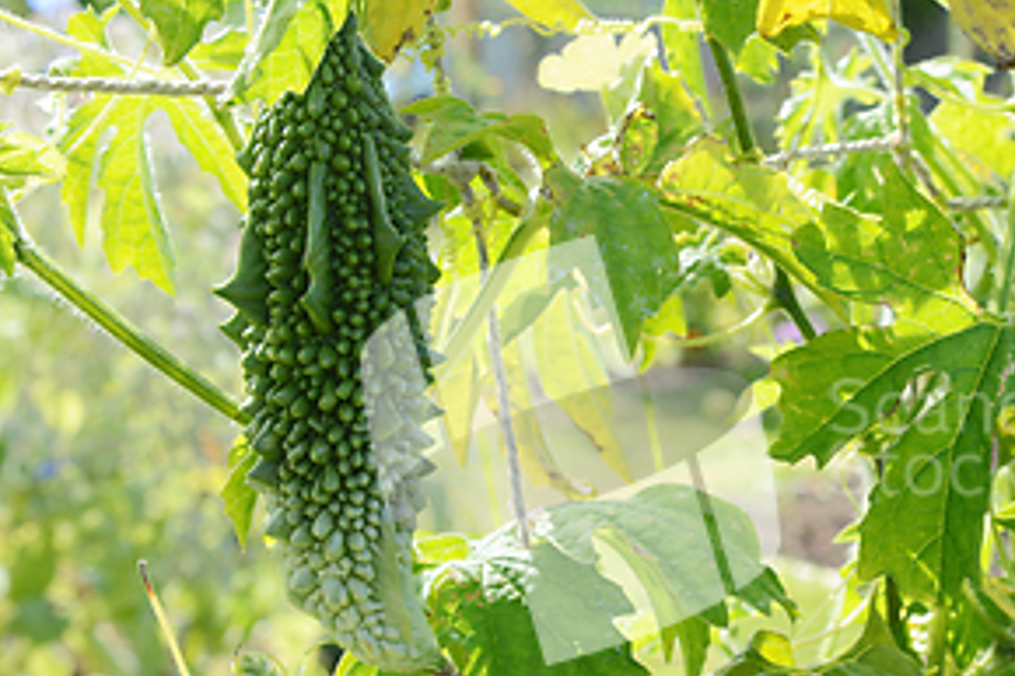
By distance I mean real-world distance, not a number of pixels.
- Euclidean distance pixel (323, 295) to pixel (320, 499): 5 centimetres.
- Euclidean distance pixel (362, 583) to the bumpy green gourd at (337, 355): 5 centimetres.
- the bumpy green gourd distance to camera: 43 centimetres.
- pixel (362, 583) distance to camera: 43 centimetres.
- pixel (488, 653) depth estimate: 51 centimetres.
